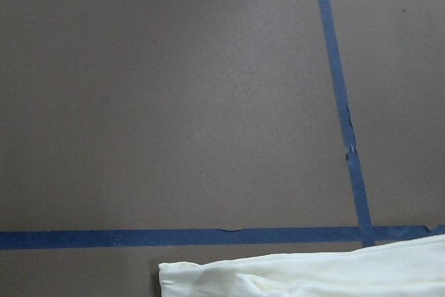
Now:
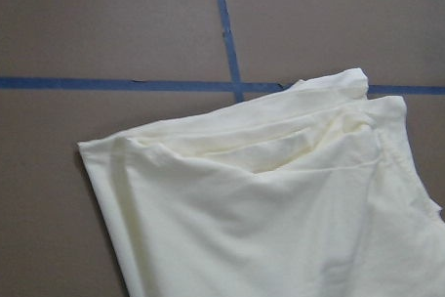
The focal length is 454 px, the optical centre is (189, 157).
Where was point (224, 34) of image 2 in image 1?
[348, 156]
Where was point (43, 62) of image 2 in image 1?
[102, 204]
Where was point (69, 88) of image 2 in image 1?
[135, 243]
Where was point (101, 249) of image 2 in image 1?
out of view
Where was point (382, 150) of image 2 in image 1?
out of view
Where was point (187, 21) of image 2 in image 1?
[298, 139]
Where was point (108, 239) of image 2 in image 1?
out of view
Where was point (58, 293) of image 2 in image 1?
out of view
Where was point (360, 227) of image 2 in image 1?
out of view
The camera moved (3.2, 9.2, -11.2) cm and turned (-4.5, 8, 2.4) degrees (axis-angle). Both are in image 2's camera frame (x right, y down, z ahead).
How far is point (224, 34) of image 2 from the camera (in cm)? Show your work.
Match in image 1: (348, 156)
Lens distortion: small
Without the rotation = (348, 156) rotated by (4.5, -8, -2.4) degrees = (279, 116)
Parallax in y = 116 - 34 = 82 px
Pixels from centre = 116 - 157 = -41 px
Depth = (focal length * move down - pixels from centre * move ahead) / parallax = (454 * 9.2 - (-41) * (-11.2)) / 82 = (4176.8 - 459.2) / 82 = 3717.6 / 82 = 45.3 cm
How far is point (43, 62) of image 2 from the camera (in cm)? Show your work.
Match in image 1: (102, 204)
Lens distortion: small
Without the rotation = (102, 204) rotated by (4.5, -8, -2.4) degrees = (36, 174)
Parallax in y = 174 - 62 = 112 px
Pixels from centre = 174 - 157 = 17 px
Depth = (focal length * move down - pixels from centre * move ahead) / parallax = (454 * 9.2 - 17 * (-11.2)) / 112 = (4176.8 - (-190.4)) / 112 = 4367.2 / 112 = 39.0 cm
